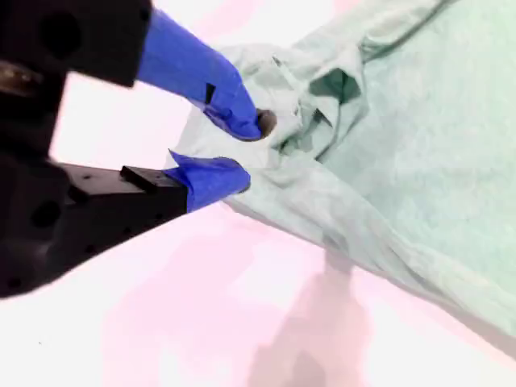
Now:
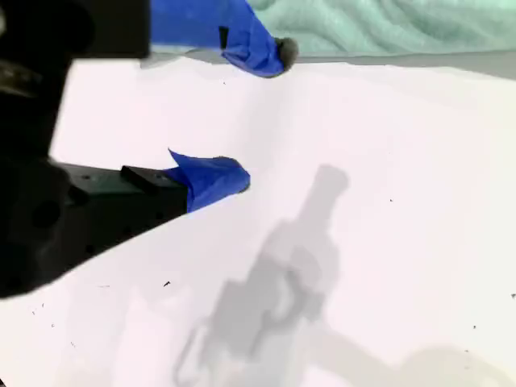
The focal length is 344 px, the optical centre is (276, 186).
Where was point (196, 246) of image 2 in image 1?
[284, 354]
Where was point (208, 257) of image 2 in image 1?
[301, 369]
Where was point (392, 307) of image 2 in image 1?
out of view
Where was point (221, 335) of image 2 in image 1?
out of view
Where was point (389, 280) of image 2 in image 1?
out of view
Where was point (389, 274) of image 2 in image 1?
out of view
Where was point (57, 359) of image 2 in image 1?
out of view
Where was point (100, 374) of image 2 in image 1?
out of view
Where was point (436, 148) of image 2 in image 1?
out of view
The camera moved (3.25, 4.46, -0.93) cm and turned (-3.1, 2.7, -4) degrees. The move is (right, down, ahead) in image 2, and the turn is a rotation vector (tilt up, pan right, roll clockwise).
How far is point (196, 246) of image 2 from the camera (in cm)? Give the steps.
In image 1: (284, 354)
Lens distortion: too large to triangulate
Depth by eye ≈ 18.4 cm
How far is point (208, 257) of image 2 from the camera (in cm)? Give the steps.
In image 1: (301, 369)
Lens distortion: too large to triangulate
Depth by eye ≈ 17.8 cm
